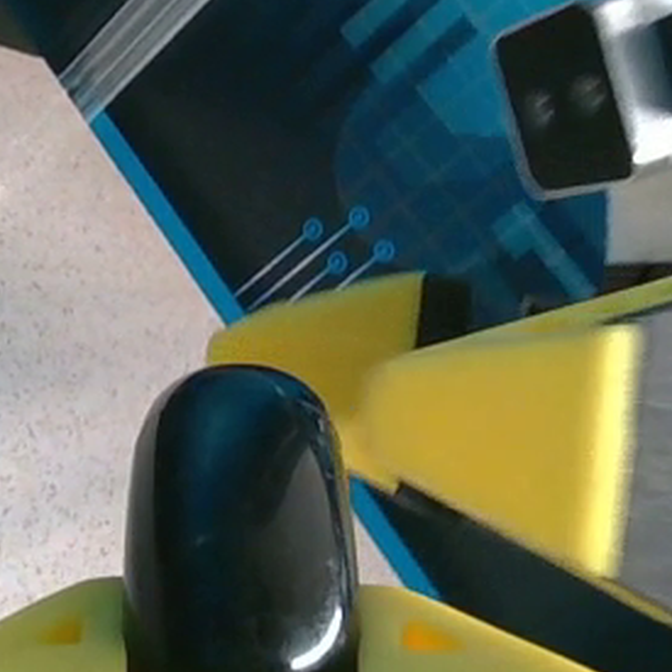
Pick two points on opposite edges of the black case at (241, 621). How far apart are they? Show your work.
Actual size ≈ 1.8 cm
Edges: (128, 621), (357, 621)
Apparent size = 357 - 128 = 229 px
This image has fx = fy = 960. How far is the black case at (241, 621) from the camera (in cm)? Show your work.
Depth = focal length × actual size / apparent size = 960 × 1.8 / 229 = 7.5 cm
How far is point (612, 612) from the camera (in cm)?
72.0
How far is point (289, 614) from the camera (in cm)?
7.3
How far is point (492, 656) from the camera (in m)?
0.07
